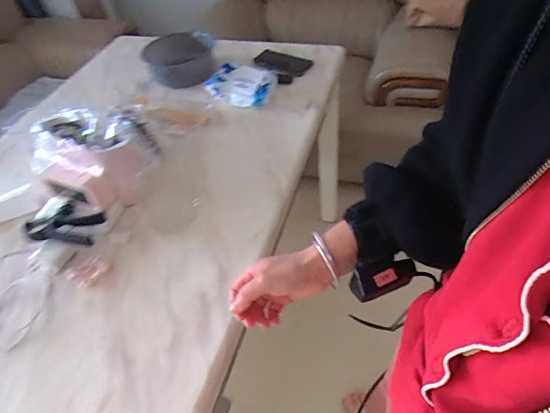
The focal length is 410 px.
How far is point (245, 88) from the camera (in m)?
1.069
